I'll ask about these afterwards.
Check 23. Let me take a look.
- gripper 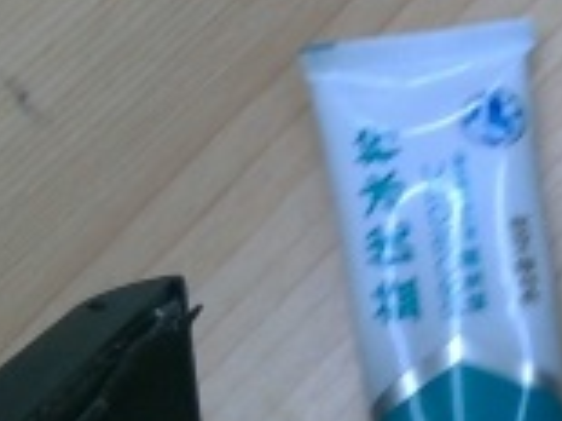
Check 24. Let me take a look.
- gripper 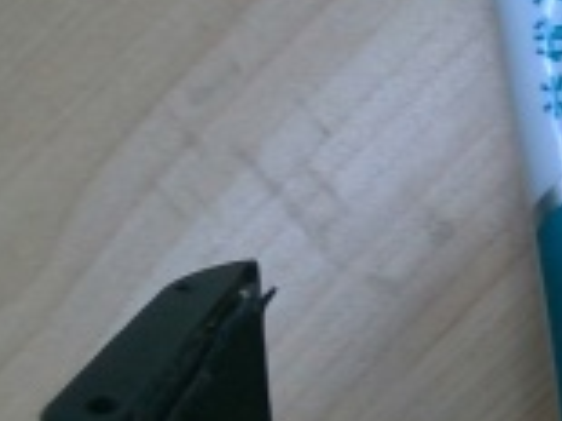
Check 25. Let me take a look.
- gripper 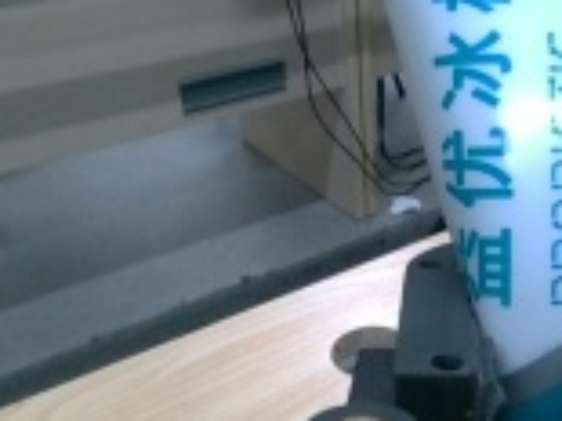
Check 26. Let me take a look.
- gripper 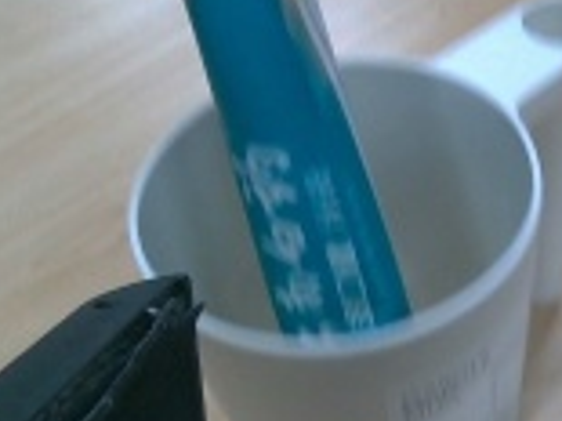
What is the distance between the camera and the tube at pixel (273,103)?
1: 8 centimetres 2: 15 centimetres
2
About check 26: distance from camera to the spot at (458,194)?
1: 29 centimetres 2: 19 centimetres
2
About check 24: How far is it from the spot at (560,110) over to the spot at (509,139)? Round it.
2 centimetres
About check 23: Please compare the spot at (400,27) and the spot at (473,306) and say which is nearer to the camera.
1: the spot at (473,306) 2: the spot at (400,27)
1
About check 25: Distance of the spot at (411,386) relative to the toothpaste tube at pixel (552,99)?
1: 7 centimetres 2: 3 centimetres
2
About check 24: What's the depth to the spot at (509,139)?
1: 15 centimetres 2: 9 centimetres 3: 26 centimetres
1
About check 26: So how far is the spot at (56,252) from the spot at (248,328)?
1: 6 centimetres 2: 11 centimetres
2
